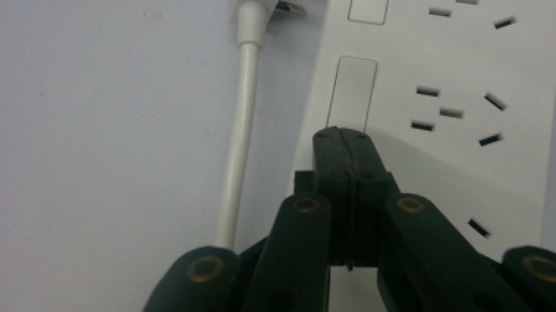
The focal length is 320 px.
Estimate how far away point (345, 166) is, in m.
0.08
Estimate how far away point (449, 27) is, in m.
0.12
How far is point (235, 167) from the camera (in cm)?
11.3
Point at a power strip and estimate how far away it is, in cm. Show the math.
Position in the image: (434, 75)
Endpoints: (311, 88), (552, 111)
Apparent size = sqrt((552 - 311)^2 + (111 - 88)^2) = 242 px
Physical size ≈ 8.3 cm
Distance from the camera = focal length * physical size / apparent size = 320 * 8.3 / 242 = 11.0 cm
